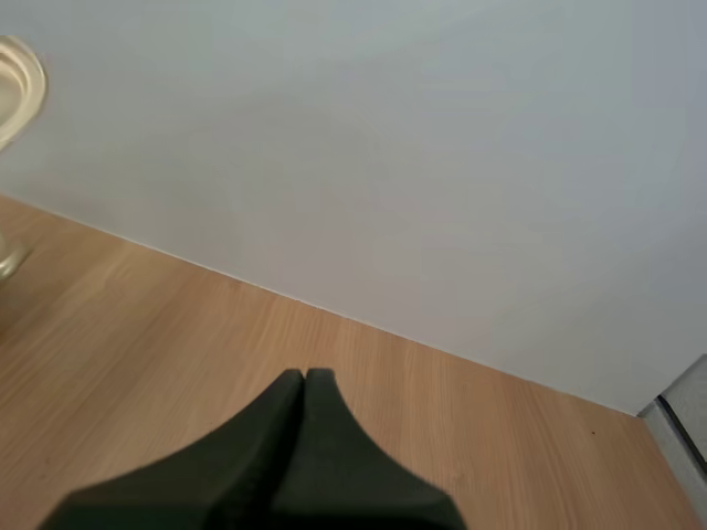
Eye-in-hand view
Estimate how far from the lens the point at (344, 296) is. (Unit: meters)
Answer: roughly 0.503 meters
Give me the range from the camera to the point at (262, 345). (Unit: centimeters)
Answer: roughly 43.9 centimeters
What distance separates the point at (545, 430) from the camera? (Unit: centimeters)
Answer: roughly 47.7 centimeters
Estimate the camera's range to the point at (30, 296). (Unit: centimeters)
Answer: roughly 39.2 centimeters
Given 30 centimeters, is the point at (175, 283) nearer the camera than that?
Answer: nope
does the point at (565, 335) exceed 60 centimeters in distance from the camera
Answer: nope
